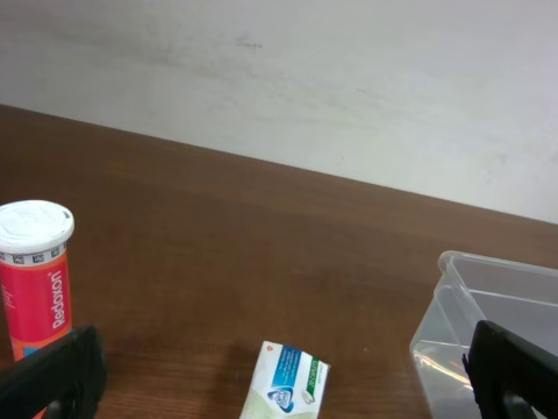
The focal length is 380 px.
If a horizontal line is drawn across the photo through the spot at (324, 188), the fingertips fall below it.
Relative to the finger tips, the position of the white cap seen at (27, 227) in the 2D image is higher.
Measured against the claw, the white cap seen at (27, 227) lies left.
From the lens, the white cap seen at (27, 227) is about 0.16 m away.
